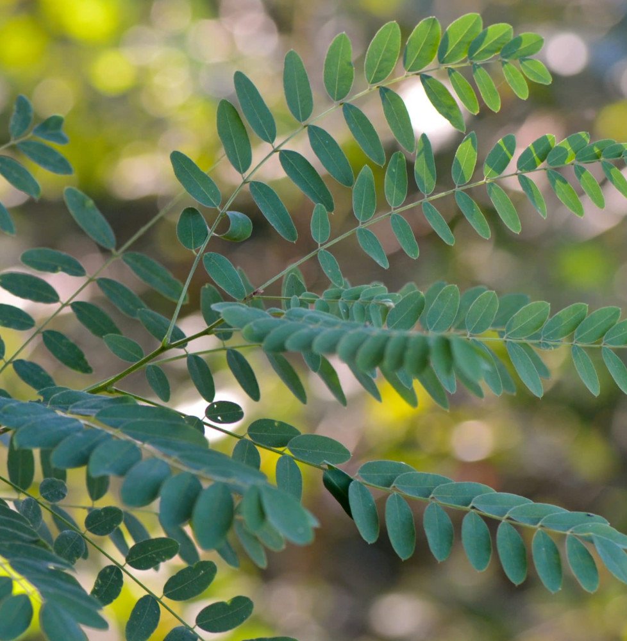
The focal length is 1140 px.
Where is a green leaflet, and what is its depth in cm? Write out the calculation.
Pixel: (234, 136)
Opposite edges: (222, 99), (245, 171)
Size in the image = √((245 − 222)² + (171 − 99)²) = 76 px
Physical size ≈ 3.3 cm
Depth = focal length × physical size / size in the image = 1140 × 3.3 / 76 = 49.5 cm
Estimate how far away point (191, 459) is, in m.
0.393
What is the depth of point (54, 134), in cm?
55.4
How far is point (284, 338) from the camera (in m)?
0.405
